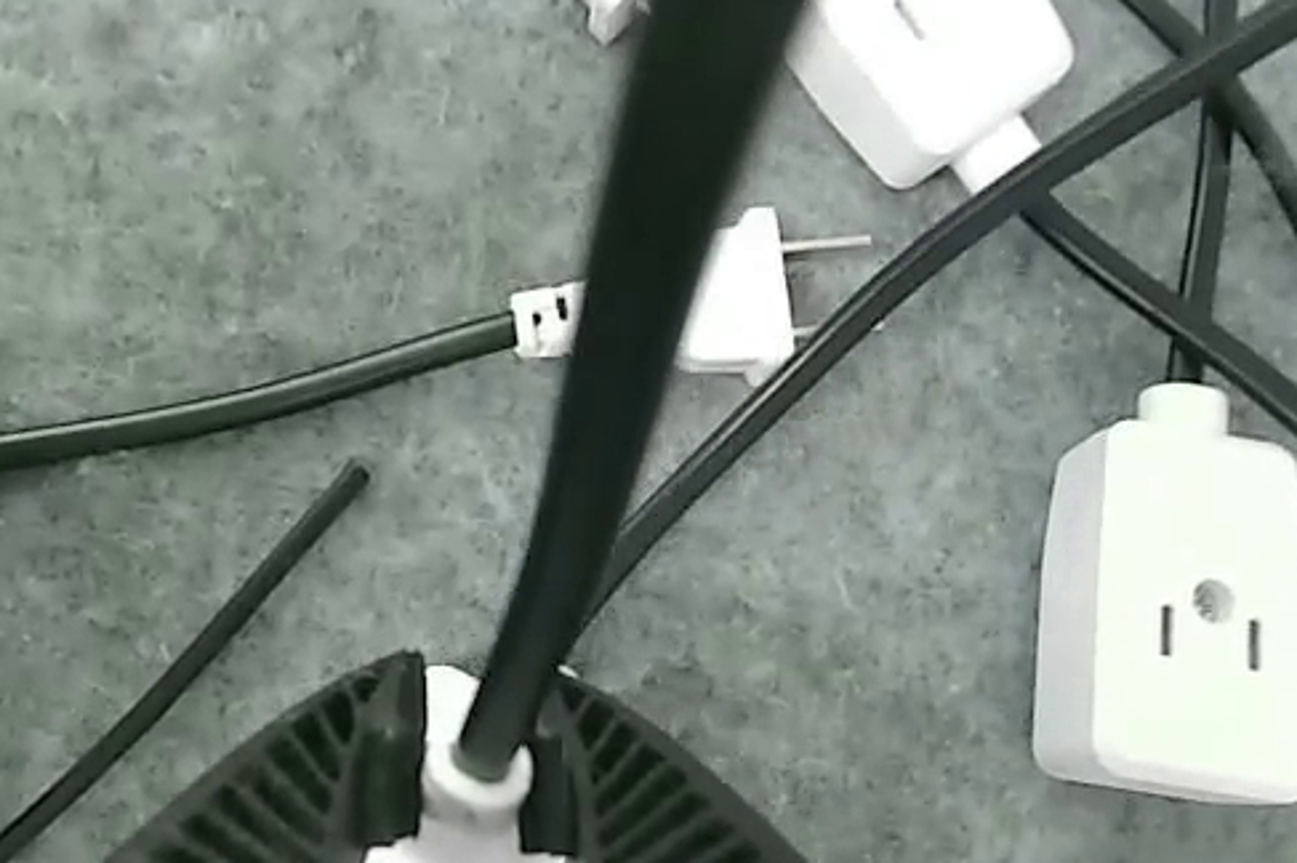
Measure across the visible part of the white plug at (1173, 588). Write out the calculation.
Real span ≈ 5.7 cm
Edge pixels: (1173, 384), (1173, 797)
Apparent span = 797 - 384 = 413 px
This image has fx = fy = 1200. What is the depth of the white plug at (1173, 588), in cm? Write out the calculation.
Depth = focal length × real span / apparent span = 1200 × 5.7 / 413 = 16.6 cm
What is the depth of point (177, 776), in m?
0.17
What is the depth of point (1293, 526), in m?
0.16
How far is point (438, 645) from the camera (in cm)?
17.3
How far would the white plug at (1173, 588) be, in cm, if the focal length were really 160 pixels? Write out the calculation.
Depth = focal length × real span / apparent span = 160 × 5.7 / 413 = 2.2 cm
